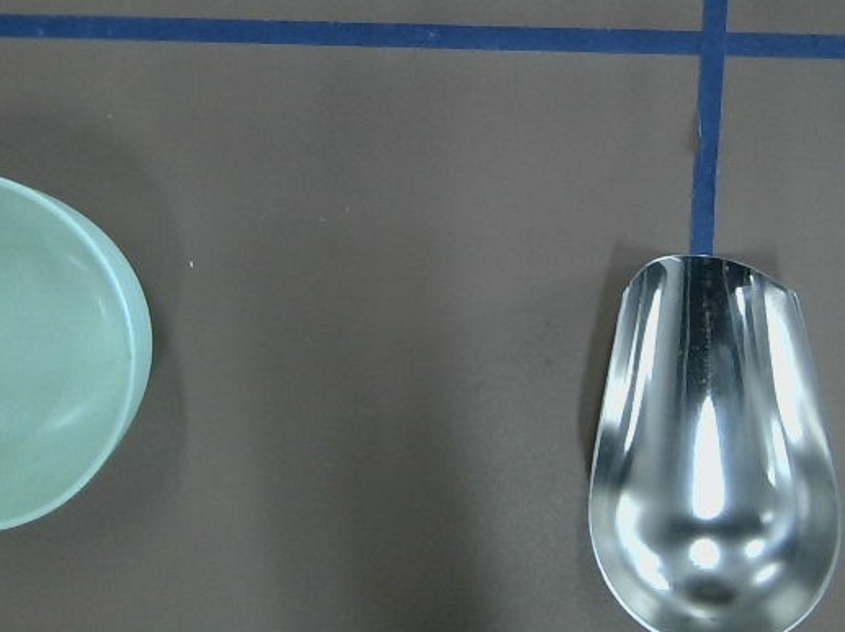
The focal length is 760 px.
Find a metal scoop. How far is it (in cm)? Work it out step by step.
Location: (711, 458)
Endpoints: (594, 445), (829, 445)
Apparent span = 829 - 594 = 235 px
Physical span ≈ 9.6 cm
Depth = focal length * physical span / apparent span = 760 * 9.6 / 235 = 31.0 cm
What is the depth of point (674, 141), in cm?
32.2
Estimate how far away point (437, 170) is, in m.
0.326
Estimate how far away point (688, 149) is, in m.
0.322
